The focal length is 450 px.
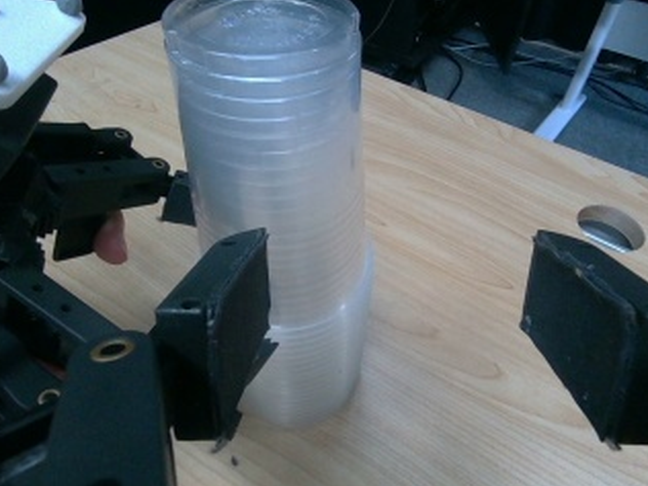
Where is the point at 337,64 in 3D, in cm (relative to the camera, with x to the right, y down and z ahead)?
(0.4, -4.6, 11.5)

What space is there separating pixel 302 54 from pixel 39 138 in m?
0.115

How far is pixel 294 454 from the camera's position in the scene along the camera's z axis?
0.221m

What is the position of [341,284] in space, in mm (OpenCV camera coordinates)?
(7, 15, 161)

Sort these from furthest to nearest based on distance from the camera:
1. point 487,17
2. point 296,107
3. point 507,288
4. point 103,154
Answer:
point 487,17
point 507,288
point 103,154
point 296,107

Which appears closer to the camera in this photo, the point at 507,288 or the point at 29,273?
the point at 29,273

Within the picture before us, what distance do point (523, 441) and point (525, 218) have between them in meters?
0.173

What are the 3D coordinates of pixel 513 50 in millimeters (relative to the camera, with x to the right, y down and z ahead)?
(640, -650, 1452)

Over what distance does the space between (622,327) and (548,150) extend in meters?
0.377

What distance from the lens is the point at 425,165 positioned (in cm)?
37.6

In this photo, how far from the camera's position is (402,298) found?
28.4 cm

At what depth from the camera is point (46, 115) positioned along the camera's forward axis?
0.415 metres

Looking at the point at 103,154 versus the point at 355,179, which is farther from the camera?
the point at 103,154

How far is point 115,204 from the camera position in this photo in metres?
0.185

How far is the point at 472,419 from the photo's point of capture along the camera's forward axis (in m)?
0.231

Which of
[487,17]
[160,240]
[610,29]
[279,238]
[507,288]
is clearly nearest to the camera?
[279,238]

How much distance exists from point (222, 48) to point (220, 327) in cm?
7.3

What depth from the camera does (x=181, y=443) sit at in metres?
0.225

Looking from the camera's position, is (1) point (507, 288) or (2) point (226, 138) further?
(1) point (507, 288)

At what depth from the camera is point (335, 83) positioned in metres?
0.117

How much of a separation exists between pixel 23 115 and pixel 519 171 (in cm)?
35.2

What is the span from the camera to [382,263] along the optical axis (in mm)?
303

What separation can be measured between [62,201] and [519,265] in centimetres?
27.0
